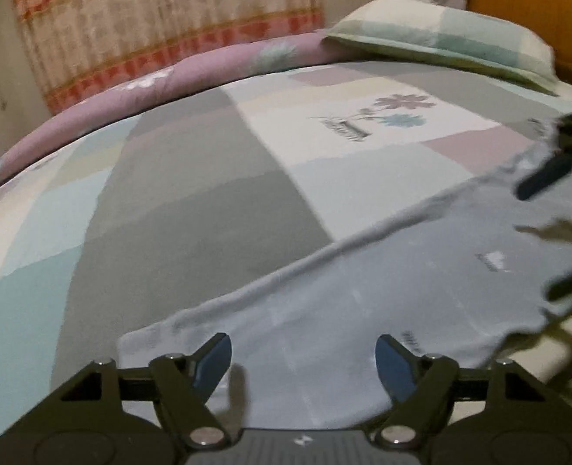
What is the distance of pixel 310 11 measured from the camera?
2178mm

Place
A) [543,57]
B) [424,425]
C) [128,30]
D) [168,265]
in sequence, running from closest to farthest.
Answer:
1. [424,425]
2. [168,265]
3. [543,57]
4. [128,30]

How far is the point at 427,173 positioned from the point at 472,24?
28.97 inches

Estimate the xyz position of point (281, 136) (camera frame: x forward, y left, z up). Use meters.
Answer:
(0.426, 0.007, 0.129)

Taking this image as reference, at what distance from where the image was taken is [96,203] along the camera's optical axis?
0.38 meters

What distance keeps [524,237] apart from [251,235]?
21.7 centimetres

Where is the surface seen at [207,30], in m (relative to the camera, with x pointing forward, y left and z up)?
(2.058, 0.604, 1.531)

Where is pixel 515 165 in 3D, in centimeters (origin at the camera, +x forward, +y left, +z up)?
(27.7, -24.1, 7.8)

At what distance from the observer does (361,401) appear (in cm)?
13.6

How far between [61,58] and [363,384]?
9.011 ft

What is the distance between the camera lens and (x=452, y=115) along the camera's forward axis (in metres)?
0.44

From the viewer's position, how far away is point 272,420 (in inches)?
5.36

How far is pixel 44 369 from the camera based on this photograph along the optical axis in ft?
0.60

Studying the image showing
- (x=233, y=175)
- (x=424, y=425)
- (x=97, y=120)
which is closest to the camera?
(x=424, y=425)

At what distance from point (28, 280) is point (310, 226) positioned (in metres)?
0.32

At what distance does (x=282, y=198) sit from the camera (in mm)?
296

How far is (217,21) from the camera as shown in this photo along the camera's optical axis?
2039 mm

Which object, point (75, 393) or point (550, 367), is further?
point (550, 367)

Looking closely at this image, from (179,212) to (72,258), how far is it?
0.13 m

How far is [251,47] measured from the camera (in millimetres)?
893

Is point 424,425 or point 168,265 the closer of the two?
point 424,425

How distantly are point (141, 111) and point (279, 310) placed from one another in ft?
2.88

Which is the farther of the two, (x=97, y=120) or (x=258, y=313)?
(x=97, y=120)
